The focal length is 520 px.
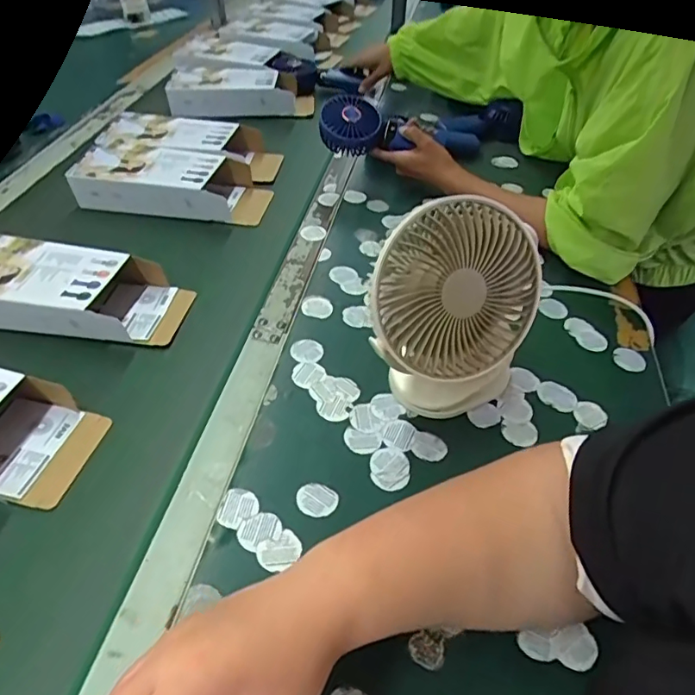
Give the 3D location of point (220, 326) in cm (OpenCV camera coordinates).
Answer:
(-13.6, -2.3, 55.6)

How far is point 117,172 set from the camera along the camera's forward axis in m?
0.643

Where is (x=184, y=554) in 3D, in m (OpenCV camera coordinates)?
(-0.123, 0.155, 0.390)

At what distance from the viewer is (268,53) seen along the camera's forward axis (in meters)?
0.868

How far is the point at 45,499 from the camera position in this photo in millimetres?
417

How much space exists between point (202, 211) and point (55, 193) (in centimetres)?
21.8

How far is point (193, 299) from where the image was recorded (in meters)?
0.577

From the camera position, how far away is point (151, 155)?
2.211ft

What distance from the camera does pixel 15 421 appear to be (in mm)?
463

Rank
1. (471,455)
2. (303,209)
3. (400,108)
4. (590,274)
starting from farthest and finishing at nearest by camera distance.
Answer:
(400,108), (303,209), (590,274), (471,455)

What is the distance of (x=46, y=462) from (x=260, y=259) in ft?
1.016

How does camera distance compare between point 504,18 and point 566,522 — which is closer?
point 566,522

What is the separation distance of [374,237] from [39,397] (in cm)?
40.9

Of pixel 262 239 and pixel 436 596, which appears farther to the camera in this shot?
pixel 262 239

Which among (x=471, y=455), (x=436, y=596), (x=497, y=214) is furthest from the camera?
(x=471, y=455)

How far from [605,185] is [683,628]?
0.440 metres

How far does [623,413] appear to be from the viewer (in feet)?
1.656

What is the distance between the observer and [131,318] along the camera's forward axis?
55.1 centimetres

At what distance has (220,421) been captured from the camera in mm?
474

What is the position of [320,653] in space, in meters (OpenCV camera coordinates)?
(-0.014, 0.162, 0.274)

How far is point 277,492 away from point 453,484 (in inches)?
5.77

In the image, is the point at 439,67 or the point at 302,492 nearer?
the point at 302,492

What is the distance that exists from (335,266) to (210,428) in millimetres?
250
